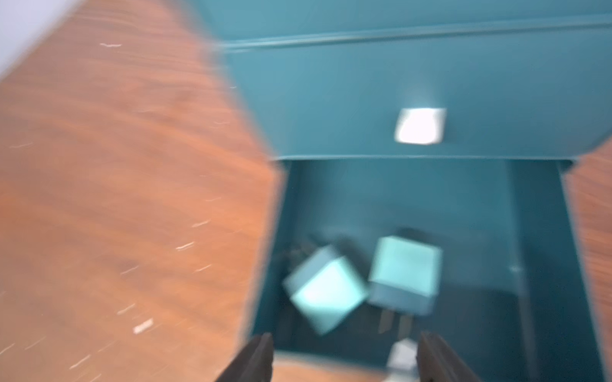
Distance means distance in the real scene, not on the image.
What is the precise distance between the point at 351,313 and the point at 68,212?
0.331 m

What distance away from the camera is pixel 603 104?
105mm

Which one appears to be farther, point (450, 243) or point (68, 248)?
point (68, 248)

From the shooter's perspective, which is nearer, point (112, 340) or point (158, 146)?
point (112, 340)

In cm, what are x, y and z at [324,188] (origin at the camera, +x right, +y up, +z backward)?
(2.0, 0.2, -25.1)

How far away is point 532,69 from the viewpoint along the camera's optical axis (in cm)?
9.9

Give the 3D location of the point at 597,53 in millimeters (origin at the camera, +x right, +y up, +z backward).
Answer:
(110, 49, -89)

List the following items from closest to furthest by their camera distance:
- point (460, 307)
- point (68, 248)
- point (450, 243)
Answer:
1. point (460, 307)
2. point (450, 243)
3. point (68, 248)

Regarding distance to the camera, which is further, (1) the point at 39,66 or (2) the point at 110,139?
(1) the point at 39,66

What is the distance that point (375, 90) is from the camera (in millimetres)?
118

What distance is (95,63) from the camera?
1.502 feet

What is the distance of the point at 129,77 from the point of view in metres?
0.418

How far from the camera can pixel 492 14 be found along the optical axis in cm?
8.7

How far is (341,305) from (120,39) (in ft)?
1.795

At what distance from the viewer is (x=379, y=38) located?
99mm

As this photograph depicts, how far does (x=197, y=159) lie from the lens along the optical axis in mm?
313

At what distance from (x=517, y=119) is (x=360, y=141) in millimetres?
78

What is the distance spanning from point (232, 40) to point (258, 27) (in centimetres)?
1.3

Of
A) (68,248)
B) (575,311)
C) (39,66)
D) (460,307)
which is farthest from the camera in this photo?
(39,66)

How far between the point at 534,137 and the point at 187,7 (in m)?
0.169

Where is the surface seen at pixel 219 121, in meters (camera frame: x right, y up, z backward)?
(-0.105, 0.080, -0.336)

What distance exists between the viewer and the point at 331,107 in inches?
5.10

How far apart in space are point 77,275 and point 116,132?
0.174 metres
